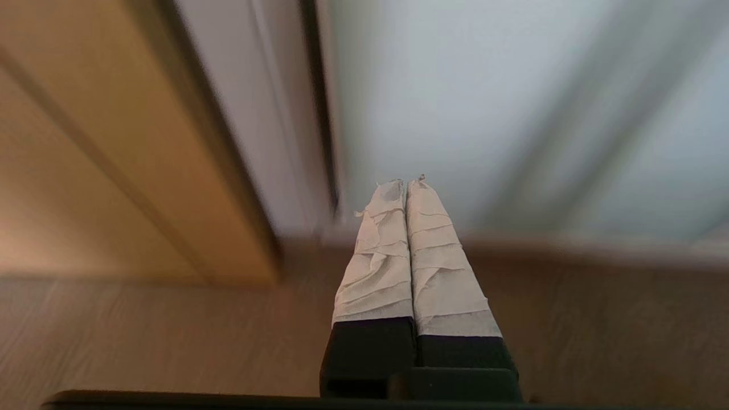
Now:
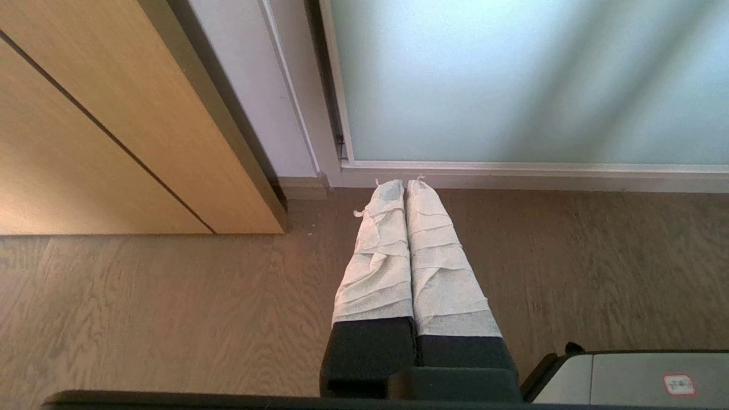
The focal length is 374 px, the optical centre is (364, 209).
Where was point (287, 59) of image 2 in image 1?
[295, 142]
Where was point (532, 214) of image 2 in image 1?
[505, 274]
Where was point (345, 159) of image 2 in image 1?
[338, 219]
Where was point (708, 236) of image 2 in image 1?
[660, 301]
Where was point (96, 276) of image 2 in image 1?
[97, 318]
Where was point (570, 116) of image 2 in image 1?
[536, 194]
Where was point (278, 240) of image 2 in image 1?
[272, 291]
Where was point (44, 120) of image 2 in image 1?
[83, 188]
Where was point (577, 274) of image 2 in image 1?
[544, 333]
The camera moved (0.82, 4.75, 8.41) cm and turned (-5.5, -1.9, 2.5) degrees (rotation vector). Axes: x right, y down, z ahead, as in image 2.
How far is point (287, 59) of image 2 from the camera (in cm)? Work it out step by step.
Match in image 1: (295, 142)
Lens distortion: small
Corrected for the turn = (295, 142) rotated by (5.5, 1.9, -2.5) degrees = (303, 108)
Parallax in y = 108 - 59 = 49 px
Pixels from centre = 108 - 209 = -101 px
Depth = (focal length * move down - pixels from centre * move ahead) / parallax = (374 * 4.75 - (-101) * 8.41) / 49 = (1776.5 - (-849.41)) / 49 = 2625.91 / 49 = 53.6 cm
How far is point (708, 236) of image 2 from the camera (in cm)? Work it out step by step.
Match in image 1: (660, 301)
Lens distortion: small
Corrected for the turn = (660, 301) rotated by (5.5, 1.9, -2.5) degrees = (678, 252)
Parallax in x = 678 - 708 = -30 px
Pixels from centre = 678 - 364 = 314 px
Depth = (focal length * move right - pixels from centre * move ahead) / parallax = (374 * 0.82 - 314 * 8.41) / (-30) = (306.68 - 2640.74) / (-30) = -2334.06 / (-30) = 77.8 cm
